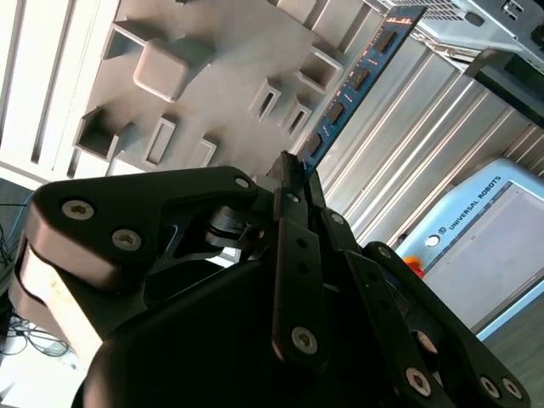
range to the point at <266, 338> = 68 mm
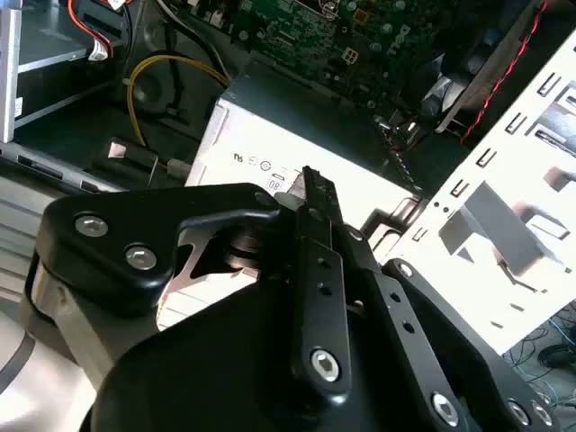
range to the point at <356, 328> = 90 mm
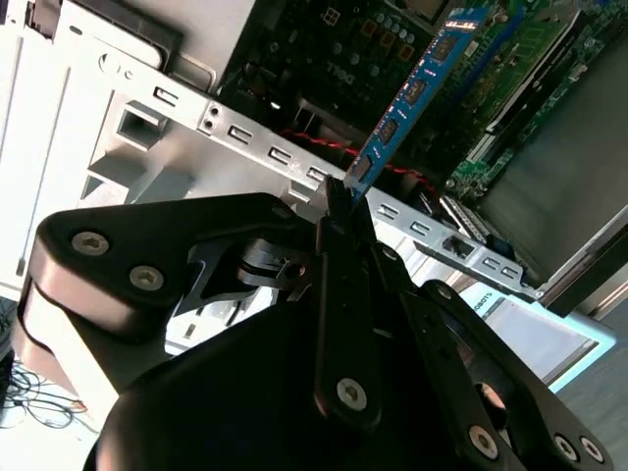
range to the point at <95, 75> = 175 mm
